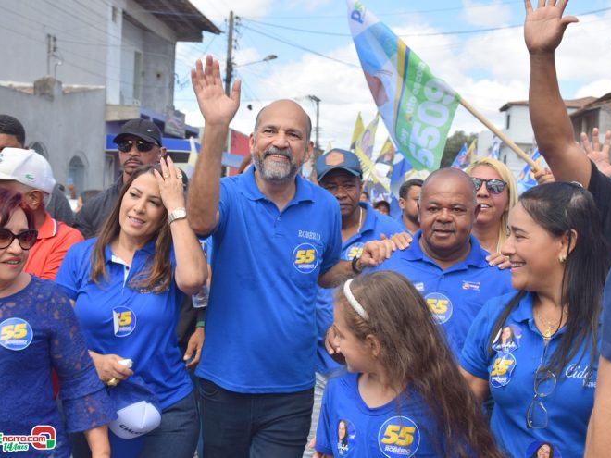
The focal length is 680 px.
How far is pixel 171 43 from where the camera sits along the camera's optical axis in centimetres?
3768

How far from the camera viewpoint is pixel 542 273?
2532 millimetres

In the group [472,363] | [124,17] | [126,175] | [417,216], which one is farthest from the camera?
[124,17]

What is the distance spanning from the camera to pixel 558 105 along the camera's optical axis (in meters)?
2.67

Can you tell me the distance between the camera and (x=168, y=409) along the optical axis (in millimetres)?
3175

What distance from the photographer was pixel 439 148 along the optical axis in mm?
5360

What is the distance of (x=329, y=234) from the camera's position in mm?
3602

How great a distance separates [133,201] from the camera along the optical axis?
10.9 ft

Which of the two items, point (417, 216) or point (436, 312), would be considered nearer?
point (436, 312)

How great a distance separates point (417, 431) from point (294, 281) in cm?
116

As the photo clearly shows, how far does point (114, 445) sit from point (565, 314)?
2.02 meters

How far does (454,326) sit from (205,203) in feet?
4.45

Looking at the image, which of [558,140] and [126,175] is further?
[126,175]

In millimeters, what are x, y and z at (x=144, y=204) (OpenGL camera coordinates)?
(-775, 116, -3307)

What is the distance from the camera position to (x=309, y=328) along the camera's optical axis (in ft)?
11.3

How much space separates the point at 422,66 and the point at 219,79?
2579 millimetres

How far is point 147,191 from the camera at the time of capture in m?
3.33

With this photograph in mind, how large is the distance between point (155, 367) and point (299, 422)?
799mm

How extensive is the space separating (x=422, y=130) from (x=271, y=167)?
2.28 meters

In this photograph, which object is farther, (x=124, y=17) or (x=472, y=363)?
(x=124, y=17)

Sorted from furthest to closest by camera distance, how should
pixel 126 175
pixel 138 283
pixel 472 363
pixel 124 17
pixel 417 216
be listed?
pixel 124 17, pixel 417 216, pixel 126 175, pixel 138 283, pixel 472 363

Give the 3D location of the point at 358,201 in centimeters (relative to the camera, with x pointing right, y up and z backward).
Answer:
(40, 21, -513)

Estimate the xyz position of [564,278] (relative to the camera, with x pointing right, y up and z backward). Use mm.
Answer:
(959, -185, -2525)
